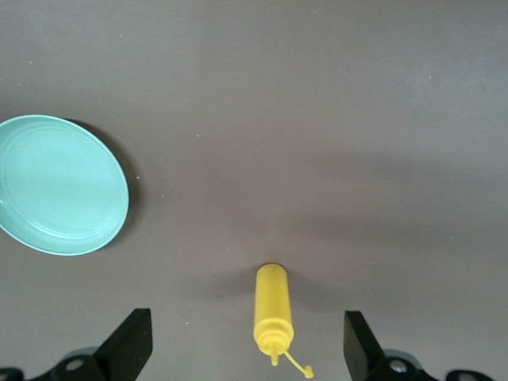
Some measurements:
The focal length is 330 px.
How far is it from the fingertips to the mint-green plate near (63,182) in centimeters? 41.8 centimetres
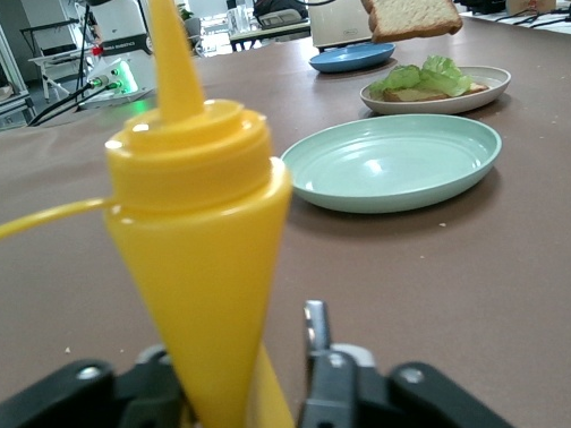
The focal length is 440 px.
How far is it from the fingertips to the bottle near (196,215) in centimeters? 10.9 centimetres
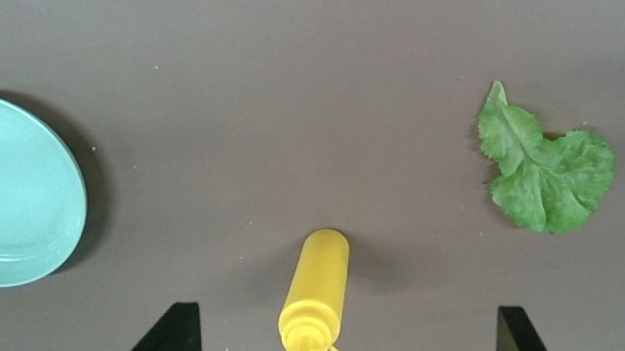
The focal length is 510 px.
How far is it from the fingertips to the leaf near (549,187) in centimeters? 37.1 centimetres
